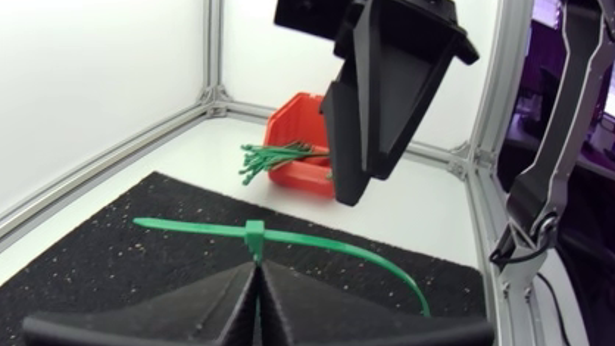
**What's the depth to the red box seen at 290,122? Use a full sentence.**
In this image, the depth of the red box seen at 290,122 is roughly 66.3 centimeters.

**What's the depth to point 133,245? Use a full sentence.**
In this image, the depth of point 133,245 is roughly 40.3 centimeters.

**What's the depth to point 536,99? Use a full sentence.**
In this image, the depth of point 536,99 is roughly 130.8 centimeters.

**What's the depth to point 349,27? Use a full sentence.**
In this image, the depth of point 349,27 is roughly 17.9 centimeters.

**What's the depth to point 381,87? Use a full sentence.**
In this image, the depth of point 381,87 is roughly 15.9 centimeters.

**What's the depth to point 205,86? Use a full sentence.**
In this image, the depth of point 205,86 is roughly 86.6 centimeters.

